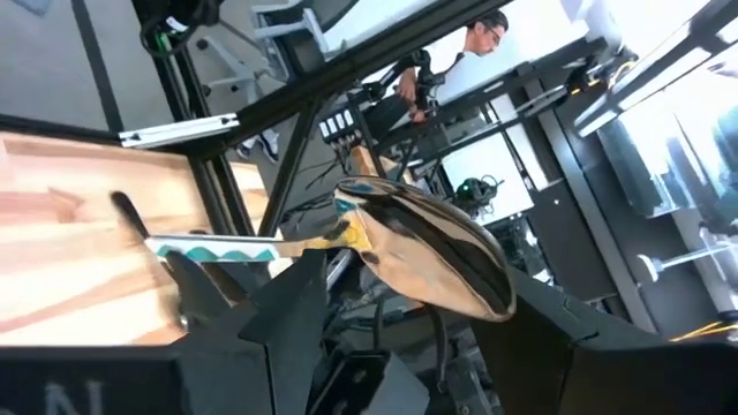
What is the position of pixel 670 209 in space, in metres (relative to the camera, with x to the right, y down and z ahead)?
(2.702, 0.051, 3.297)

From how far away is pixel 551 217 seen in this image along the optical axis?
12.271 ft

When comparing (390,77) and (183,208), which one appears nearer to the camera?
(183,208)

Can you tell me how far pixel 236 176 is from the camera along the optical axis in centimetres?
68.2

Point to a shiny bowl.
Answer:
[427, 247]

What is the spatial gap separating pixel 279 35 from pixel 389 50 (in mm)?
1843

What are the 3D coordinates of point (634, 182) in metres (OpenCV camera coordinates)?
(2.503, -0.195, 3.468)

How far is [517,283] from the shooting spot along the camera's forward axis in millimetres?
80

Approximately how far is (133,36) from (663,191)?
4106mm

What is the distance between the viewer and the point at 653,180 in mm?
3294

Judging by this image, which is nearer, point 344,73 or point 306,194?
point 344,73

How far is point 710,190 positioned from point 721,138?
0.434 m

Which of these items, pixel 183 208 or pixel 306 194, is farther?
pixel 306 194

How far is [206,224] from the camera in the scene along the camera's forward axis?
56.7cm

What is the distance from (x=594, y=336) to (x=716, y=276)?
4679mm

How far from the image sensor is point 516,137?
3713 millimetres

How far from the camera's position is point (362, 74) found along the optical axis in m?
0.503

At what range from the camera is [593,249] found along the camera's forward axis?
145.41 inches
